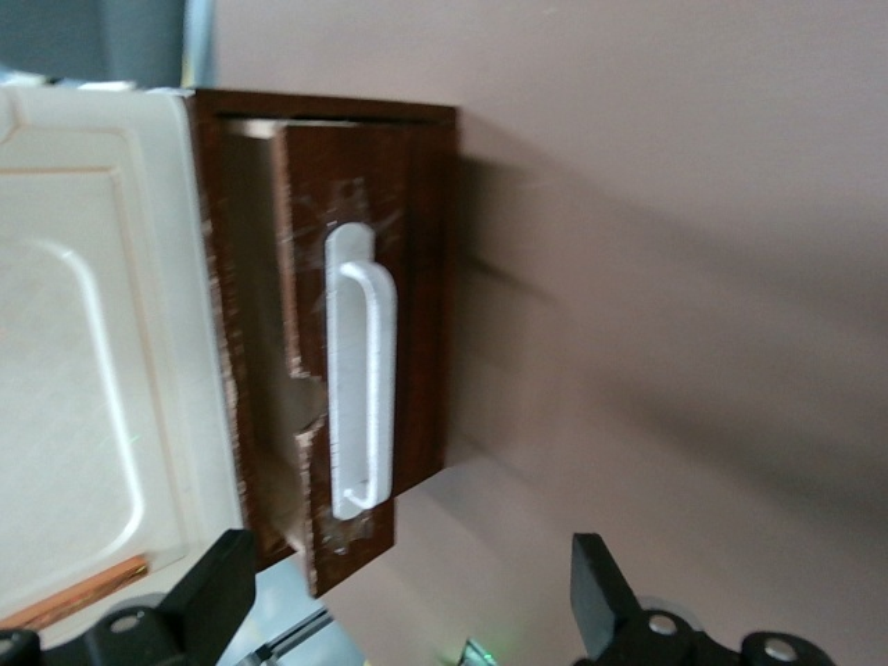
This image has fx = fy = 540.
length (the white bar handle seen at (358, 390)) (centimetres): 19.0
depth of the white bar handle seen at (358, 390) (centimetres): 35.2
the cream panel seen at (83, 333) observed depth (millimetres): 309
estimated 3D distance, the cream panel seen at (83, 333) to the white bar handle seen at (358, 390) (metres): 0.162
